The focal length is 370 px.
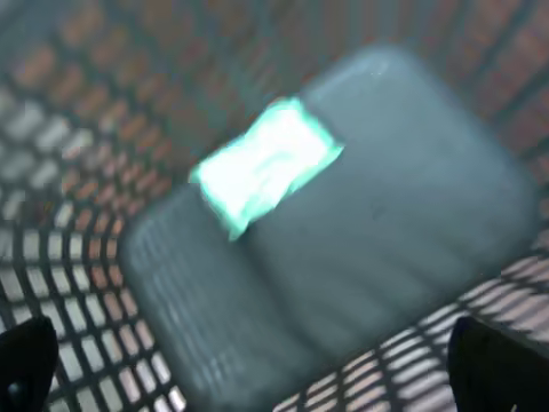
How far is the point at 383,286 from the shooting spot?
34.7 centimetres

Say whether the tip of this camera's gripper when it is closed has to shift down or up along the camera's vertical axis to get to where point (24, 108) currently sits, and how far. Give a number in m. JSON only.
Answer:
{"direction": "up", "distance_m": 0.094}

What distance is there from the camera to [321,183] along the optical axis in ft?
1.231

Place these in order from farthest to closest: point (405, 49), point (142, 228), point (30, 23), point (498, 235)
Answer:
point (142, 228) → point (405, 49) → point (498, 235) → point (30, 23)

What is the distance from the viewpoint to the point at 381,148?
1.216 ft

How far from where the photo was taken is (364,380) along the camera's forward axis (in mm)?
279

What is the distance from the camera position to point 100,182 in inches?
12.30

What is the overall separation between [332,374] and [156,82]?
28.2 centimetres

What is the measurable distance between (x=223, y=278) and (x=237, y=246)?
35 mm

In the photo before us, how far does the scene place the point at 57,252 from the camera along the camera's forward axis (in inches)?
12.65

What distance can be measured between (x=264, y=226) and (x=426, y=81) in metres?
0.210

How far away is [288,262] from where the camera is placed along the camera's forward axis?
14.48 inches

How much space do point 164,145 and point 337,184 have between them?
0.559 ft

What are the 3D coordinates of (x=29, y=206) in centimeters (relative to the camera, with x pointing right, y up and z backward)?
(-19.6, 0.0, -28.1)

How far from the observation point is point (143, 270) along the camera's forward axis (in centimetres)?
39.6

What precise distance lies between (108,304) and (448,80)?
1.241 ft

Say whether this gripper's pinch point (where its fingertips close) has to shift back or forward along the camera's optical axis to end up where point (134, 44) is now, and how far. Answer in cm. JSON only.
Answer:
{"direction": "forward", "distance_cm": 13.4}

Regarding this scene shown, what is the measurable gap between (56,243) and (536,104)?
39.9 cm

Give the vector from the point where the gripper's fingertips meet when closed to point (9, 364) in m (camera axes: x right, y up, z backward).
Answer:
(-0.047, 0.001, 0.022)

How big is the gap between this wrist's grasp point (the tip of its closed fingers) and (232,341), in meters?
0.287

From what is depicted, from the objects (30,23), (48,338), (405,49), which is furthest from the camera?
(405,49)

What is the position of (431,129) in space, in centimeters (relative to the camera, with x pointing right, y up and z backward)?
(14.9, 7.2, -36.5)

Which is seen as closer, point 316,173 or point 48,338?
point 48,338

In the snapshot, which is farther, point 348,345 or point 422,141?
point 422,141

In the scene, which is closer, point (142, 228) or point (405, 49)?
point (405, 49)

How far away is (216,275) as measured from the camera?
1.245 ft

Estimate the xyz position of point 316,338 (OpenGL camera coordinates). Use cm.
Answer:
(3.8, -12.3, -34.9)
